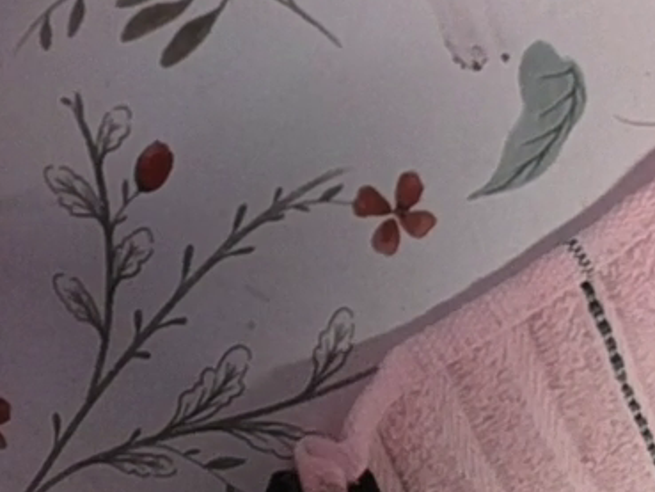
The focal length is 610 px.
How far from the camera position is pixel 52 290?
9.4 centimetres

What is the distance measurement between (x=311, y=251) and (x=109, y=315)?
3.5 cm

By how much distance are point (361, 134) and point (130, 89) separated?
0.037m

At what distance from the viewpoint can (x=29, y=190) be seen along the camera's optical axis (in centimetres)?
9.1

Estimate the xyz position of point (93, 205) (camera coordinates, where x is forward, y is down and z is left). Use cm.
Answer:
(9.2, -0.6, 3.8)

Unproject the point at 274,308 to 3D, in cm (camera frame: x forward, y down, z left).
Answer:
(9.5, 1.0, 0.8)

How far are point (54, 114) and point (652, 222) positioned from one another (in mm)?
102

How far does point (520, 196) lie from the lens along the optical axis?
94 millimetres

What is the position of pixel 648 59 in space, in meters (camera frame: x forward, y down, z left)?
(0.092, -0.031, -0.056)

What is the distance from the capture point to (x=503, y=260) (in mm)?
96

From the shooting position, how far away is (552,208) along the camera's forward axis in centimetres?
9.5

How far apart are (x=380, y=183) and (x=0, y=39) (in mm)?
68

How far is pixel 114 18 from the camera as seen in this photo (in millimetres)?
88

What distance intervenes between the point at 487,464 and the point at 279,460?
1.39 inches

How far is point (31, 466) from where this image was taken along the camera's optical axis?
3.86 inches

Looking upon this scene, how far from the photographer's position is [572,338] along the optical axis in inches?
3.75

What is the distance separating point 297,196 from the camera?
0.305 ft

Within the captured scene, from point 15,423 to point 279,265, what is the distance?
0.187 feet
